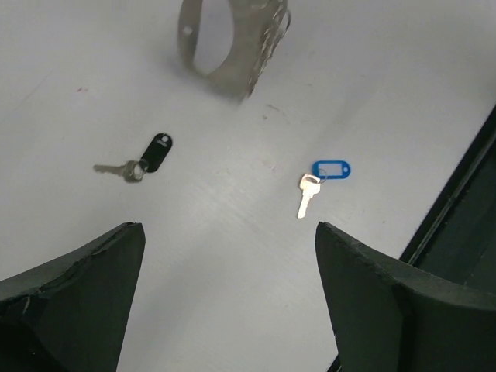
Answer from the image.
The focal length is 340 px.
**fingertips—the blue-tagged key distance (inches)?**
My estimate: 11.2 inches.

